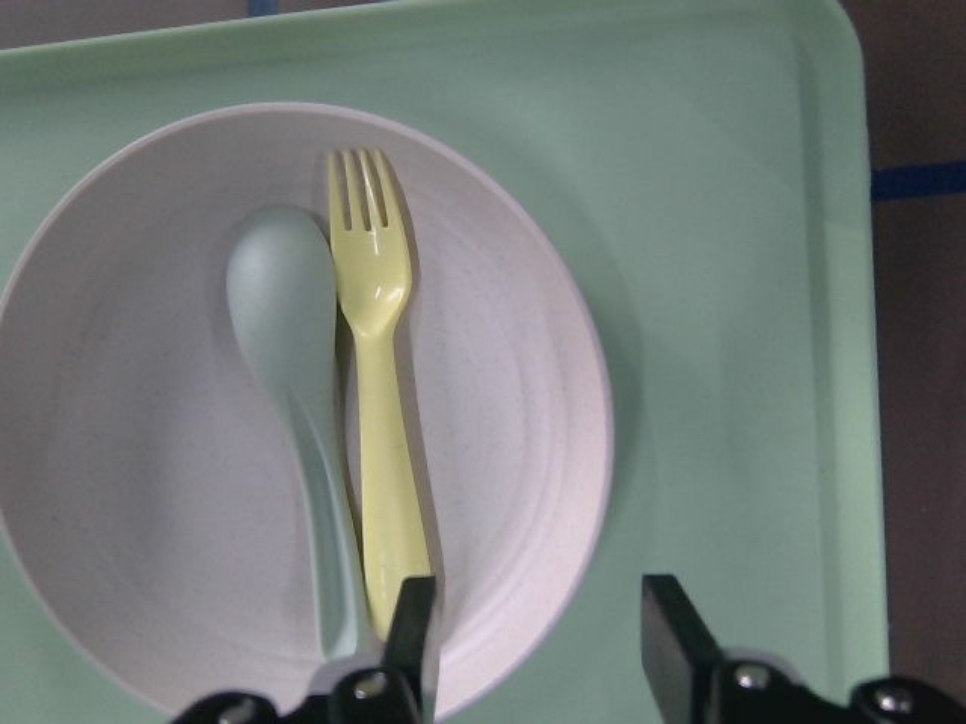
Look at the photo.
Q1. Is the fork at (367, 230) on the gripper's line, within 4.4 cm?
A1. No

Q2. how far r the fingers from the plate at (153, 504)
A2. 15 cm

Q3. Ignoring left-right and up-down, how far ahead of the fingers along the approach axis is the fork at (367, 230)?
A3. 7 cm

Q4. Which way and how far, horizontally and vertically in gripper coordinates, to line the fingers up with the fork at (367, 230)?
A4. Left by 5 cm, then up by 9 cm

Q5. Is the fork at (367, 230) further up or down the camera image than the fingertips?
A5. Up

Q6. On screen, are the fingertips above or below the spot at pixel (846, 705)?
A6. Above

